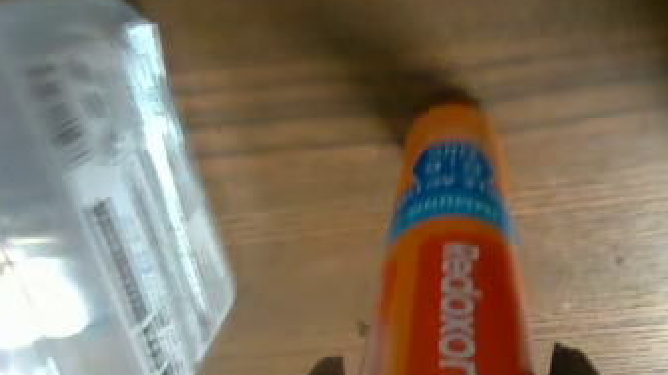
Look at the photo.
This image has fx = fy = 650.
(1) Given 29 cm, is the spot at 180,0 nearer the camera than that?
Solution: yep
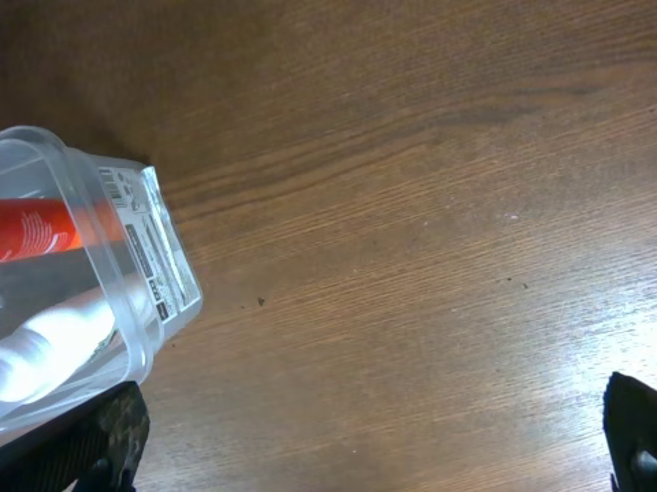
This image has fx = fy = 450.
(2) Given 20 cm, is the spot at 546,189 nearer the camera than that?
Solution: nope
